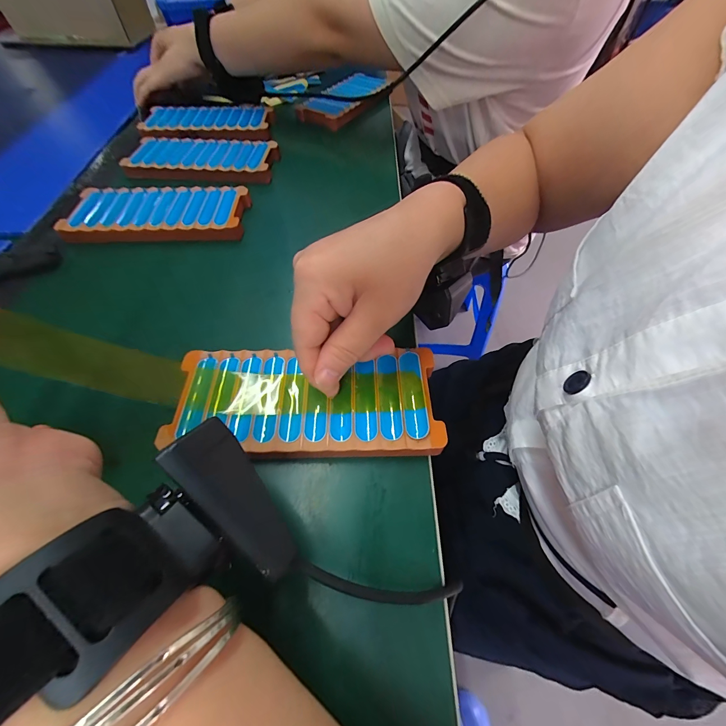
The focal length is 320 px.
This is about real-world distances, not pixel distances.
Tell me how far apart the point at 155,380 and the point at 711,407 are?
0.279 meters

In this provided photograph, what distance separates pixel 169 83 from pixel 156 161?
210 mm

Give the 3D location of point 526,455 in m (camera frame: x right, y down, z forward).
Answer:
(0.133, 0.076, 0.258)

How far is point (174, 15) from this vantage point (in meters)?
0.578

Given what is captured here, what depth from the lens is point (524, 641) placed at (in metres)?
0.290

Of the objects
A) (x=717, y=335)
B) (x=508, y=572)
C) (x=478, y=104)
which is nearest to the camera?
(x=717, y=335)

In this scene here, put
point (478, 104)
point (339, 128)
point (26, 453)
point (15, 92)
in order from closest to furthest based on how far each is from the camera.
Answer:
1. point (26, 453)
2. point (478, 104)
3. point (339, 128)
4. point (15, 92)

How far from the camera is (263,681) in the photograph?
0.325 ft

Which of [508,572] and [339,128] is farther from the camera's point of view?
[339,128]

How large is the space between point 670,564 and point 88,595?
0.644 feet

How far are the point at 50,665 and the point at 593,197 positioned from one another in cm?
34.9

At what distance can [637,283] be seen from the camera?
16.5cm

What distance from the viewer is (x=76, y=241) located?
1.014 ft

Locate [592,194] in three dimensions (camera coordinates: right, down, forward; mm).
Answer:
(169, -124, 233)

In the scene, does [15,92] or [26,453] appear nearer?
[26,453]

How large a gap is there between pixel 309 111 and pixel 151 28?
0.709m

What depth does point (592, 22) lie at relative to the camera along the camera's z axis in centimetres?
33.0

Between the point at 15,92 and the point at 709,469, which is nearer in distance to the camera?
the point at 709,469

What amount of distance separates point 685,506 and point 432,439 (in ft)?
0.356

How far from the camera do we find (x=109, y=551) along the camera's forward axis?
3.58 inches

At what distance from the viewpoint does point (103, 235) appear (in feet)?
1.005

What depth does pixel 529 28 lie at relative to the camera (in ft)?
1.042

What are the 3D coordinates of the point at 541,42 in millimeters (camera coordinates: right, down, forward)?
(186, -334, 330)
